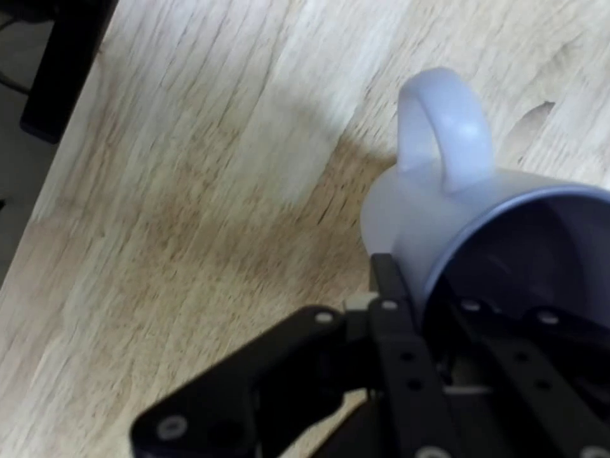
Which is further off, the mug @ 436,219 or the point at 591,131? The point at 591,131
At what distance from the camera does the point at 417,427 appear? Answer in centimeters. Approx. 7.5 centimeters
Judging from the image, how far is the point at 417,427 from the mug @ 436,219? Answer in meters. Approx. 0.086 meters
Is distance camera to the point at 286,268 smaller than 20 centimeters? No
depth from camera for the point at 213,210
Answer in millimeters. Approx. 276 millimeters
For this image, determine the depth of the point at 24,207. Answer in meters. Approx. 0.991 meters
